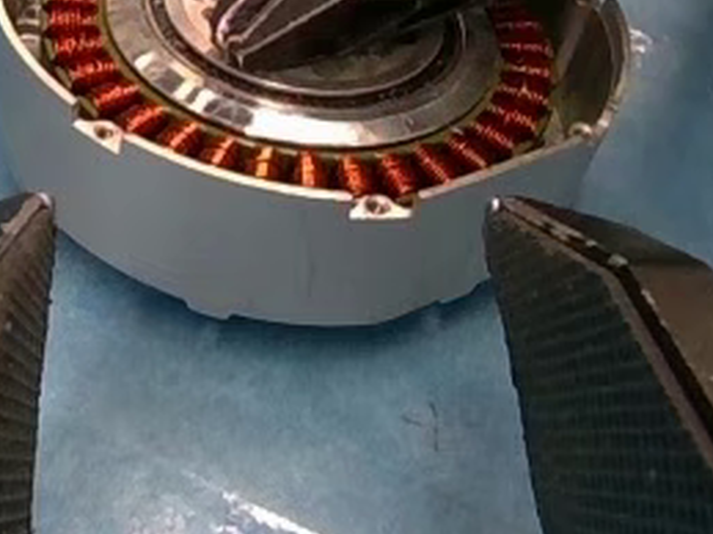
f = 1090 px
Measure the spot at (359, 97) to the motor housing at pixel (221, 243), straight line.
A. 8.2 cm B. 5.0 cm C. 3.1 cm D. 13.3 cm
C
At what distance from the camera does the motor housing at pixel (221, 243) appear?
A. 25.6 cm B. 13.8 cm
B
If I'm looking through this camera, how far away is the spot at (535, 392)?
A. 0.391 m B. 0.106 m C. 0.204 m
B
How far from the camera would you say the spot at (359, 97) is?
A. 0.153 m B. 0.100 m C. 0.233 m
A
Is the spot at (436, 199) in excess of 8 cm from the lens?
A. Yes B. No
A
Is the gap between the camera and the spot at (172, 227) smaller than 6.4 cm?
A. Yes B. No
B
